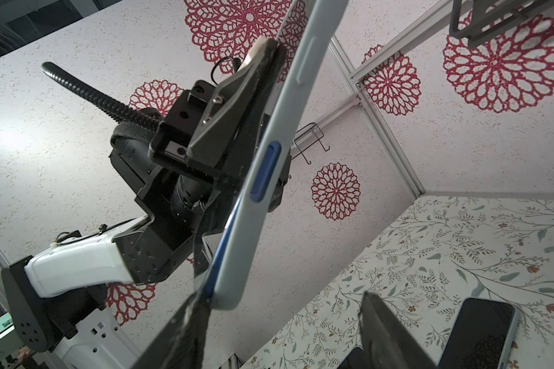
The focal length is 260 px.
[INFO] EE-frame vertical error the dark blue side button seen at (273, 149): Up: 5 cm
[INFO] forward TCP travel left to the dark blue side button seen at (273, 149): 2 cm
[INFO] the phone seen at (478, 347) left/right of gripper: Right
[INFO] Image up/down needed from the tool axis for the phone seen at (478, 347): Down
